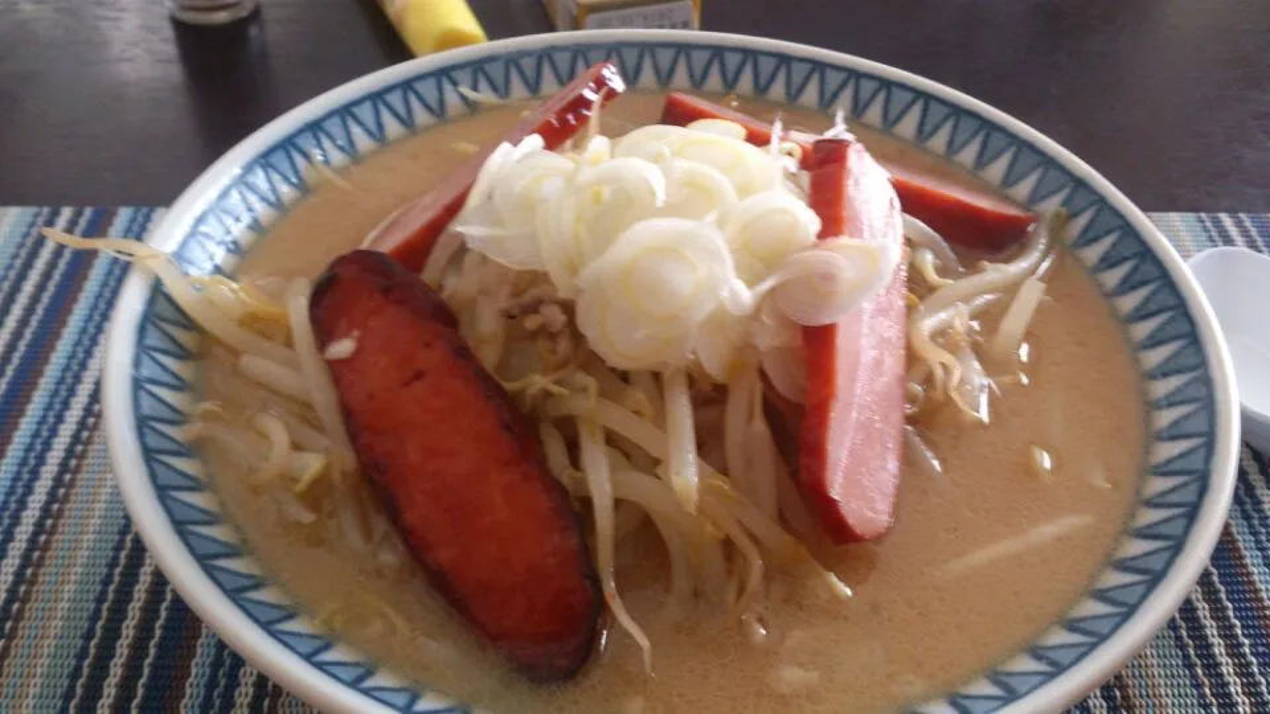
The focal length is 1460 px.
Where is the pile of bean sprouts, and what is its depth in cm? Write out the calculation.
Location: (593, 405)
Edge pixels: (204, 405), (982, 413)
Span in pixels = √((982 − 204)² + (413 − 405)²) = 778 px
True span ≈ 15.0 cm
Depth = focal length × true span ÷ span in pixels = 1460 × 15.0 ÷ 778 = 28.1 cm
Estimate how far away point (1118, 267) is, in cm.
32.8
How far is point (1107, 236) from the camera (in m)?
0.33
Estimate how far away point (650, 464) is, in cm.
28.0
